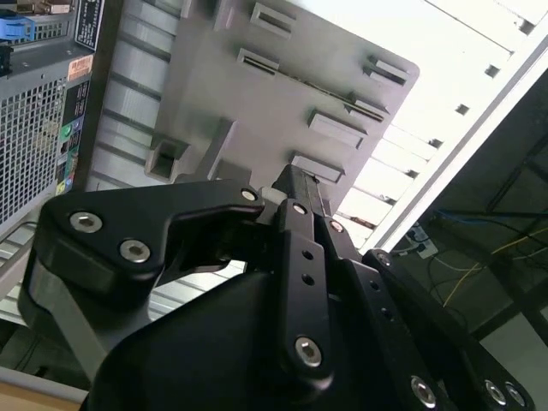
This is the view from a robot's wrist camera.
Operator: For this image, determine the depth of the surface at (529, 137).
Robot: 113 cm
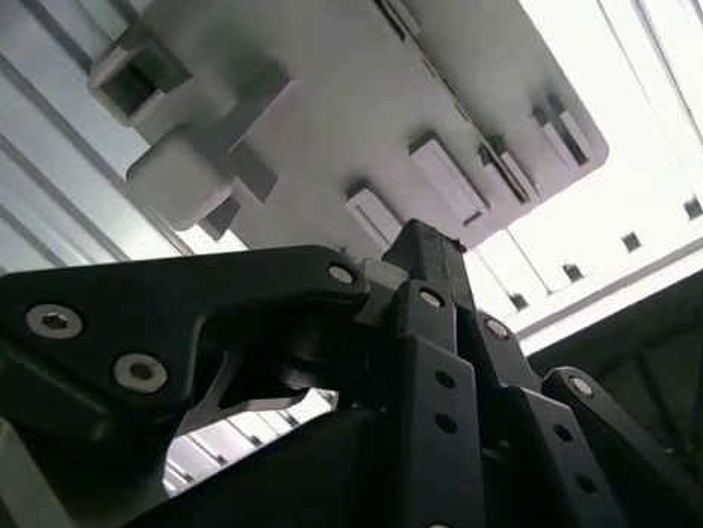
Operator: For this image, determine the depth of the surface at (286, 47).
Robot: 32 cm
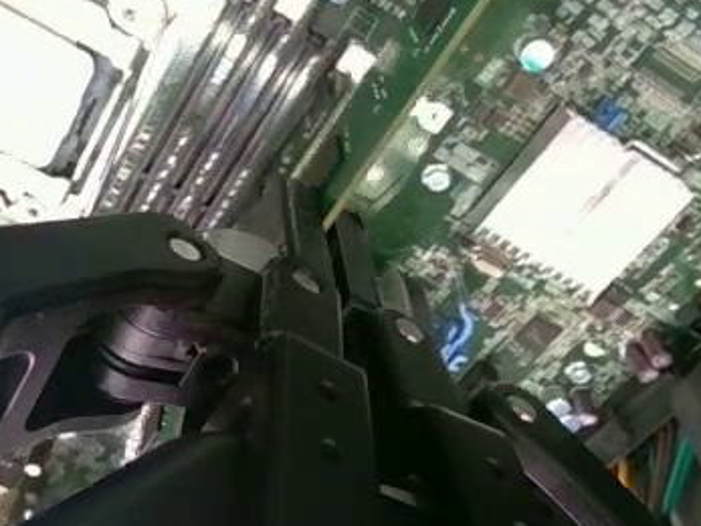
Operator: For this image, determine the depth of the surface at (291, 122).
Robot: 23 cm
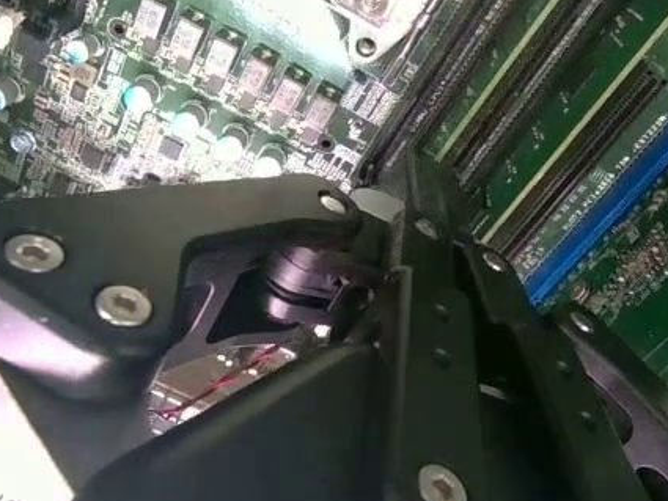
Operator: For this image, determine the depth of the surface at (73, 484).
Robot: 7 cm
